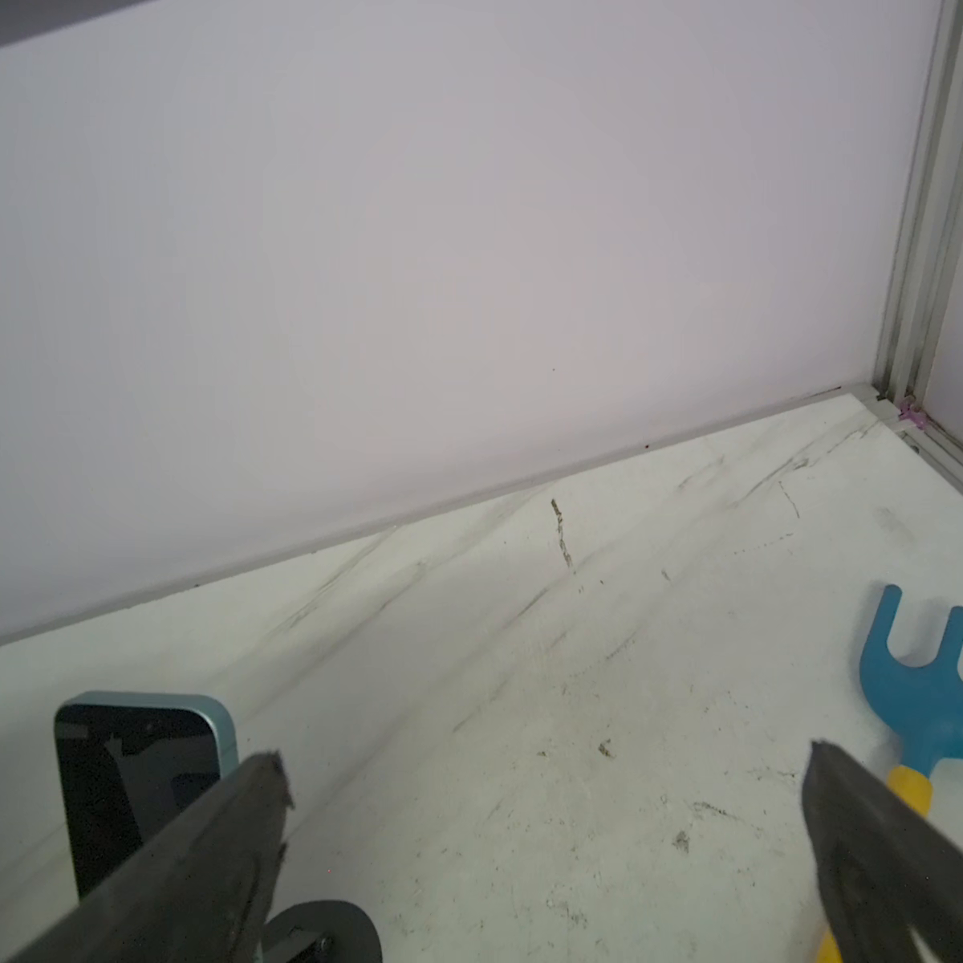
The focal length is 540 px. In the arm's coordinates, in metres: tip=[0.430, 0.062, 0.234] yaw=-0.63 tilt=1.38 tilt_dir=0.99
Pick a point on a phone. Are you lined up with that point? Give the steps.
Phone: at (147, 747)
Where the gripper would land if it went straight down: below the picture
Error right in the picture ≈ -0.150 m
Error up in the picture ≈ 0.046 m
Picture right, in the arm's axes = (cos(yaw), sin(yaw)) = (cos(-0.63), sin(-0.63)) = (0.808, -0.589)
Picture up, in the arm's axes = (-sin(yaw), cos(yaw)) = (0.589, 0.808)
Move = error right · picture right + error up · picture up = -0.150 · (0.808, -0.589) + 0.046 · (0.589, 0.808) = (-0.094, 0.126) m
Goal = tip + move = (0.430, 0.062) + (-0.094, 0.126) = (0.336, 0.188) m
Length of the move = √((-0.094)² + 0.126²) = 0.157 m
Lined up (within 0.02 m)? 0.157 ≥ 0.02, so no
